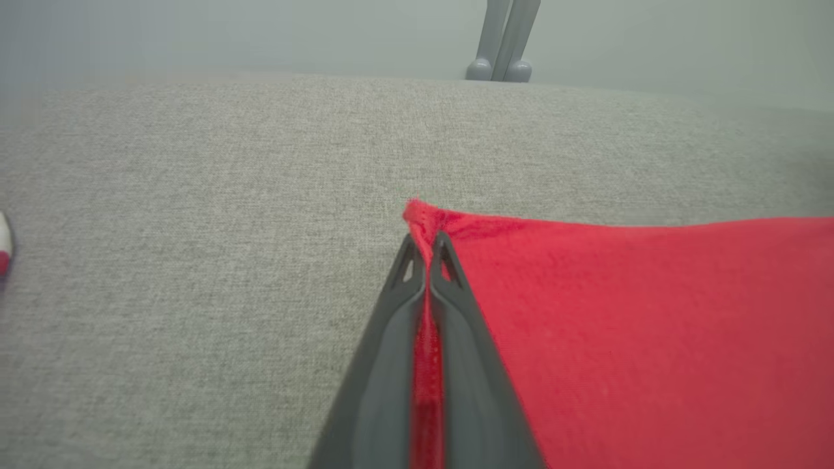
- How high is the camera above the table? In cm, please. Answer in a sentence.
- The camera is at 11.7 centimeters.
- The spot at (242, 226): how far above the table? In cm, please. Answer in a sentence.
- It's 0.0 centimeters up.
